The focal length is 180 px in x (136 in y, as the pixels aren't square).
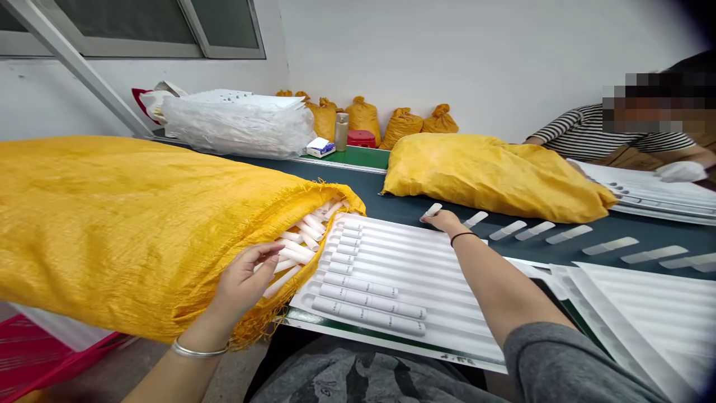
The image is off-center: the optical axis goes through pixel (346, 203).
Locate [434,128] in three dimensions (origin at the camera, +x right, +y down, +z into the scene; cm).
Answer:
(105.2, -118.1, 209.7)

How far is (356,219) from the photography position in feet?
1.647

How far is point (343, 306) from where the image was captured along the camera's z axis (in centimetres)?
32.9

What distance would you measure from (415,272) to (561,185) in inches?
23.08

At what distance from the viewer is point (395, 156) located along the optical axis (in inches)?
26.48

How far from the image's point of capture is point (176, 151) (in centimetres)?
55.2

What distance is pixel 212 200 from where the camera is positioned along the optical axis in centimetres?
45.8

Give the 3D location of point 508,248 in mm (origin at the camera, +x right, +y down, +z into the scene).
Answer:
(475, 178, 515)

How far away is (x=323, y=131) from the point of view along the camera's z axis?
1.766 m

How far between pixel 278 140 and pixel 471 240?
0.730 meters

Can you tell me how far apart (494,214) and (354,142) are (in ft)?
4.391

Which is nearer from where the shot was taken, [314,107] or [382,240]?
[382,240]

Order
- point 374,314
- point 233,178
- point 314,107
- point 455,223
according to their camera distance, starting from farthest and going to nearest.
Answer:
point 314,107, point 233,178, point 455,223, point 374,314

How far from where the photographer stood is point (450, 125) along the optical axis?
79.44 inches

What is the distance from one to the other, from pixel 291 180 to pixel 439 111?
219.3 centimetres

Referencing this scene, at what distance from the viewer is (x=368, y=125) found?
196.6cm

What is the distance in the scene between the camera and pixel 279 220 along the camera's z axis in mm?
408

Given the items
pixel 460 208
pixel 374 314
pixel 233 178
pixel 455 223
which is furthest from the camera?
pixel 460 208

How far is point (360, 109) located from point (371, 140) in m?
0.564

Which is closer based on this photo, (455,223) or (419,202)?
(455,223)

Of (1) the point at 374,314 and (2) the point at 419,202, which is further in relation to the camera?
(2) the point at 419,202

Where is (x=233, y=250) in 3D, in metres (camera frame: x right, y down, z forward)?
(-0.219, 0.123, 0.340)

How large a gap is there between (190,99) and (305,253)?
2.670ft
